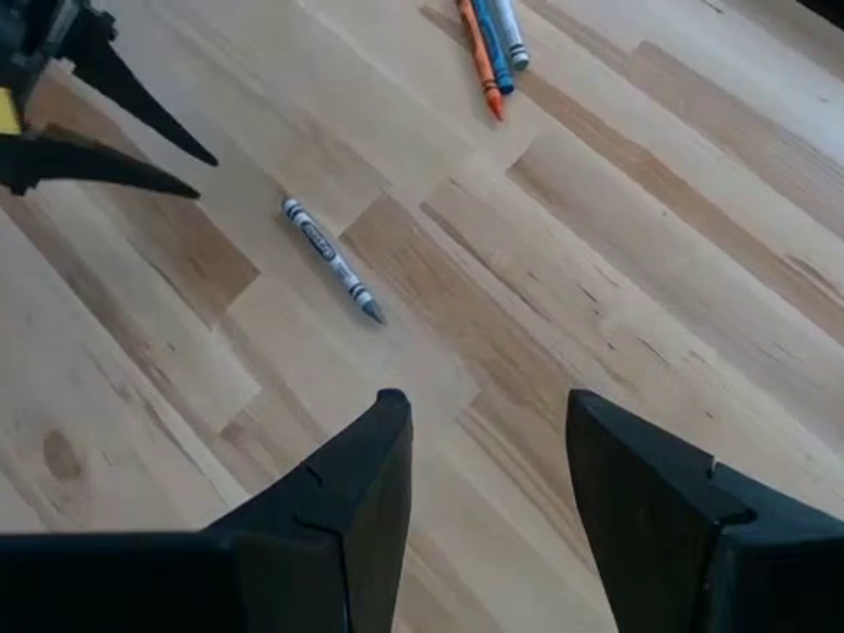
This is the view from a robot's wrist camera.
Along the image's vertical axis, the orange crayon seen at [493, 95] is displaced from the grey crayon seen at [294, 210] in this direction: up.
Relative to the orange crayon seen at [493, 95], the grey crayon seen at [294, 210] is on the left in the image.
